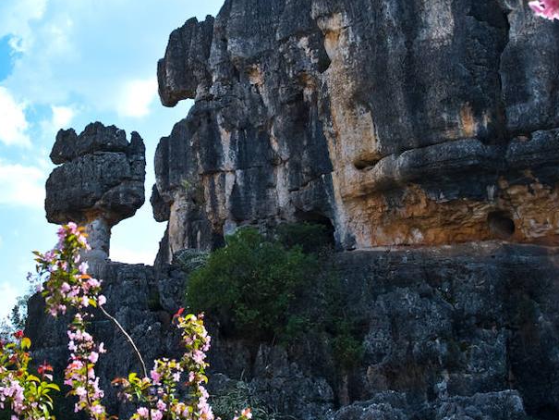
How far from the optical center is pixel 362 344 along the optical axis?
2726 centimetres

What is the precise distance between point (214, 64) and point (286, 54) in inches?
154

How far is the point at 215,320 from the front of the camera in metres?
29.0

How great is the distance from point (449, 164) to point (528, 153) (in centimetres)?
241

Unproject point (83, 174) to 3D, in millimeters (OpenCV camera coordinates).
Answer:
(-8107, -1458, 39117)

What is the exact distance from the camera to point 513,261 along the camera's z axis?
99.2 feet

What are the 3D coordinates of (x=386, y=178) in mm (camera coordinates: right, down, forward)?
(3498, -1073, 32187)

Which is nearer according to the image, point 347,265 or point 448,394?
point 448,394

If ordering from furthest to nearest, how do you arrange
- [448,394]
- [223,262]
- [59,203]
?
[59,203], [223,262], [448,394]

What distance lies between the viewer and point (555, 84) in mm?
31292

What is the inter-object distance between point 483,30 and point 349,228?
806 cm

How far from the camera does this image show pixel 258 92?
123 ft

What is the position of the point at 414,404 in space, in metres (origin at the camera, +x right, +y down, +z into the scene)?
(3.15, 4.59, 23.61)

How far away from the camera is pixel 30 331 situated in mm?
29374

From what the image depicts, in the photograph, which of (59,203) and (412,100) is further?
(59,203)

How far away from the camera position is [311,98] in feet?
117

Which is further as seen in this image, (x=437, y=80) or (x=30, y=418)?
(x=437, y=80)

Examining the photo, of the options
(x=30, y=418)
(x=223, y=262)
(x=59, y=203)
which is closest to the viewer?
(x=30, y=418)

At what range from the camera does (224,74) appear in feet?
126

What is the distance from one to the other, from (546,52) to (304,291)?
11.0m

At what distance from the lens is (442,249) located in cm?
3150

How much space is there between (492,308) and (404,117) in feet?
23.5

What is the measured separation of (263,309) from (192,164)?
11359 millimetres
